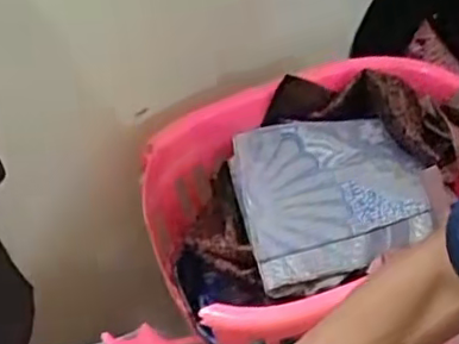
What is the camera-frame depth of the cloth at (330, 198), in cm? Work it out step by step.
Opposite edges: (242, 219), (423, 169)
Physical span across the view ≈ 22.7 cm
Span in the image = √((423 − 242)² + (219 − 169)²) = 188 px
Focal length ≈ 720 px
Distance = focal length × physical span / span in the image = 720 × 22.7 / 188 = 86.9 cm
